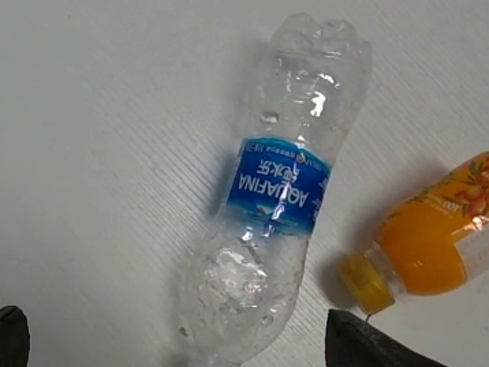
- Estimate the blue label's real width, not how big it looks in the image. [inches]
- ~2.0 inches.
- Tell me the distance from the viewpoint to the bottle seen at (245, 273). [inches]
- ~11.9 inches.
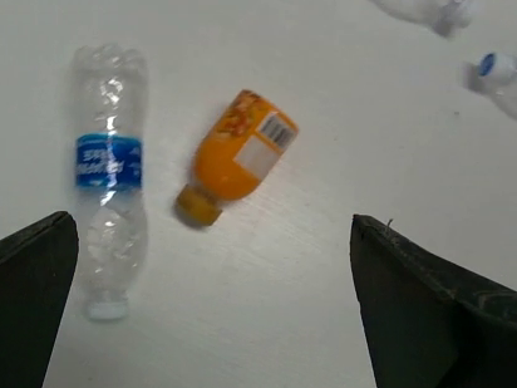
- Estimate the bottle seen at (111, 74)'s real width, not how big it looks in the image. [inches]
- ~2.0 inches.
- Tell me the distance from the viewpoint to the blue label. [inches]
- ~15.5 inches.
